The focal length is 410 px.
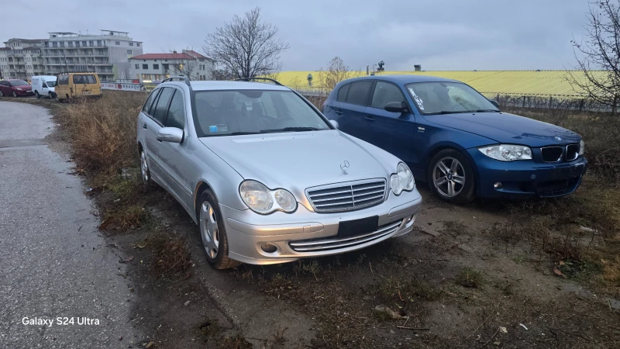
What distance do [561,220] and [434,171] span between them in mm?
1525

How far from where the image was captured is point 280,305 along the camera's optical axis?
307 centimetres

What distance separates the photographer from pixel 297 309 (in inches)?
119

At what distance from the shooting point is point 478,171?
4.80 meters

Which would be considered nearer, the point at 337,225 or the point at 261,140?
the point at 337,225

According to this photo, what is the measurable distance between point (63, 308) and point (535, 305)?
3.53m

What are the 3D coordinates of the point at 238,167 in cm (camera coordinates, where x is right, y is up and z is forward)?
(-58, 5, 334)

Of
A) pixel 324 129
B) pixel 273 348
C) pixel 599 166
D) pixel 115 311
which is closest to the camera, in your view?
pixel 273 348

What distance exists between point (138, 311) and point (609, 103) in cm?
795

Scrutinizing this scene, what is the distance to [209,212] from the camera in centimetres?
355

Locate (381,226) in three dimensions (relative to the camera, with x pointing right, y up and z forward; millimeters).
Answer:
(593, -433, 3432)

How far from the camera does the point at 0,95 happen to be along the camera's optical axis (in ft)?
115

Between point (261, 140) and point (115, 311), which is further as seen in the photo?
point (261, 140)

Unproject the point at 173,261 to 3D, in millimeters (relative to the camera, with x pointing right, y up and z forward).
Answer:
(-1238, -789, 3752)

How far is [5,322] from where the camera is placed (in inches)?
116

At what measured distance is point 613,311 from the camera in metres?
2.94

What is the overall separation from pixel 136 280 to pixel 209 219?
2.73ft

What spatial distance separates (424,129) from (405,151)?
47 cm

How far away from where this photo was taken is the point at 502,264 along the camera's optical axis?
368 centimetres

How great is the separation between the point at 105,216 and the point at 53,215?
0.77m

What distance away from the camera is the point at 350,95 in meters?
7.21

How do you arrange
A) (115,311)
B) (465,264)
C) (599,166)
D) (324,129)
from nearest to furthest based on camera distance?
1. (115,311)
2. (465,264)
3. (324,129)
4. (599,166)

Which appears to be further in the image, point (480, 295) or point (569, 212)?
point (569, 212)
